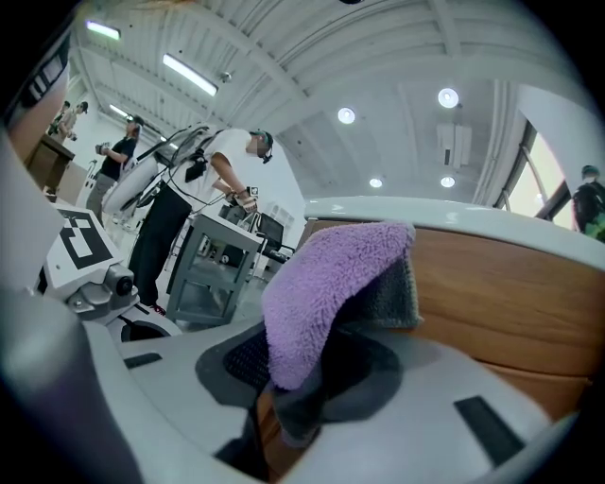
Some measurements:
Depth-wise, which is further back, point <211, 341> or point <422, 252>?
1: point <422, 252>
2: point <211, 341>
1
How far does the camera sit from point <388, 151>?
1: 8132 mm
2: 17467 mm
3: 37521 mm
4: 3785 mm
4
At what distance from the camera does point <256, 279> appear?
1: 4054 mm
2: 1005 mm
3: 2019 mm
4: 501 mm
3
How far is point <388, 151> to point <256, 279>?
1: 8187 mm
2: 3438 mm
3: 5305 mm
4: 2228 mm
3
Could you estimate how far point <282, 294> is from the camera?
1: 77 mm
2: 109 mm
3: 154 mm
1
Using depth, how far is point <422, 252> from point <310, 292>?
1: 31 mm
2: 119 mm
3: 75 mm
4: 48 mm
3
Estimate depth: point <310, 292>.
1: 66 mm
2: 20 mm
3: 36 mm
1
